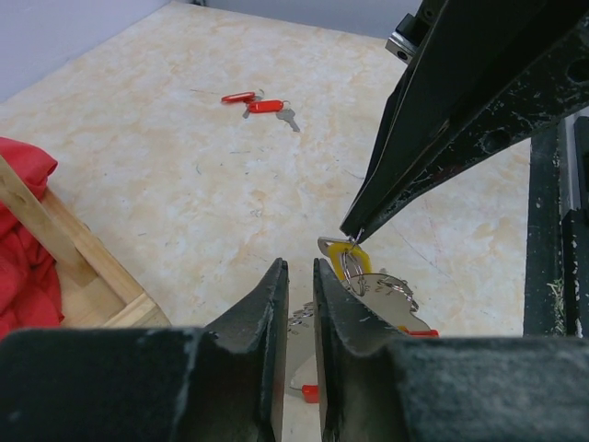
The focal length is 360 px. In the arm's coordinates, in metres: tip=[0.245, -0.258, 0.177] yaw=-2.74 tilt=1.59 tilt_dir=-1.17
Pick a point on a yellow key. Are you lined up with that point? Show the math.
Yellow key: at (359, 257)
Spot straight below the gripper: (312, 384)
Offset right in the picture ≈ 0.028 m
Offset up in the picture ≈ 0.022 m
Picture right, in the arm's axes = (cos(yaw), sin(yaw)) = (cos(-2.74), sin(-2.74)) = (-0.920, -0.391)
Picture up, in the arm's axes = (-sin(yaw), cos(yaw)) = (0.391, -0.920)
Move = offset right × picture right + offset up × picture up = 0.028 × (-0.920, -0.391) + 0.022 × (0.391, -0.920) = (-0.017, -0.031) m
Goal = tip + move = (0.245, -0.258) + (-0.017, -0.031) = (0.228, -0.289) m
Distance to move = √((-0.017)² + (-0.031)²) = 0.035 m
Lined up (within 0.02 m)? 0.035 ≥ 0.02, so no
